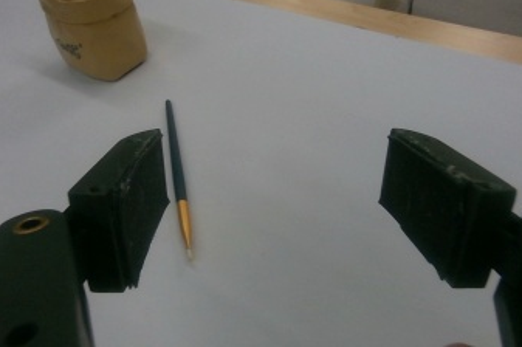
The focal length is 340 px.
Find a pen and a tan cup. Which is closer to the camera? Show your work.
Pen: at (174, 149), depth ≈ 25.2 cm
Tan cup: at (96, 33), depth ≈ 27.9 cm
Depths: 25.2 < 27.9
Answer: pen
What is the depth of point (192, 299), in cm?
18.4
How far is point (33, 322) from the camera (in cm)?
4.7
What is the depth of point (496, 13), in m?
1.794
